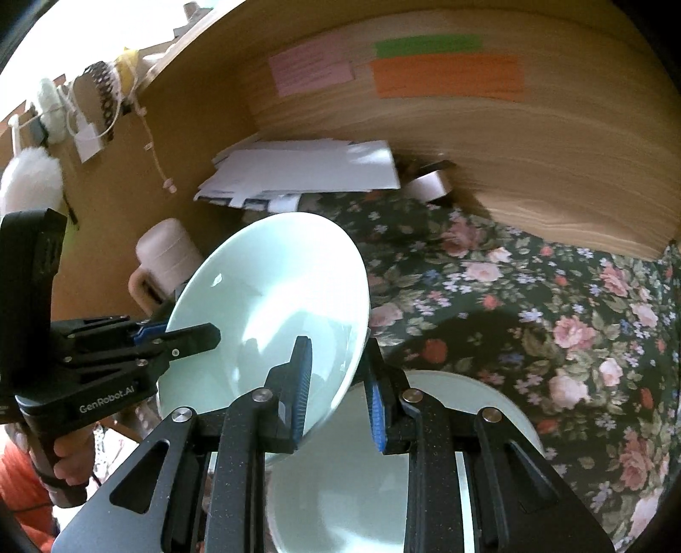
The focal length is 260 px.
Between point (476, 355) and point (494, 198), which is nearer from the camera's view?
point (476, 355)

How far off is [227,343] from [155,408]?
0.724ft

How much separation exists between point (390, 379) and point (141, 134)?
16.98 inches

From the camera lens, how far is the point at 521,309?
236 mm

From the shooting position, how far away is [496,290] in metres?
0.263

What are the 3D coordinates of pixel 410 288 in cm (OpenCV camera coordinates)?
(9.0, 0.7, 29.9)

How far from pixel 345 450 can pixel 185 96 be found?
1.713ft

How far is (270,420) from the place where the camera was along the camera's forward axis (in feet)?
0.235

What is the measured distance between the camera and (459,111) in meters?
0.262

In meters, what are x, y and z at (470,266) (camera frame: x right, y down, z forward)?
(0.172, -0.021, 0.299)

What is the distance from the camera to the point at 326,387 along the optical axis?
0.130m

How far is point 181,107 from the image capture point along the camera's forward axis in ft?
0.992

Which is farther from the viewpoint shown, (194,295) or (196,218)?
(196,218)

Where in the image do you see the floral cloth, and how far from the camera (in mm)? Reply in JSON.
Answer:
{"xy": [531, 298], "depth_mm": 240}

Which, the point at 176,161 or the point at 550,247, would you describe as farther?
the point at 176,161

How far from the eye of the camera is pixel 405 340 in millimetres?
253

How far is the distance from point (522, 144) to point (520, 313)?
217 mm

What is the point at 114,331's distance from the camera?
13.5 centimetres
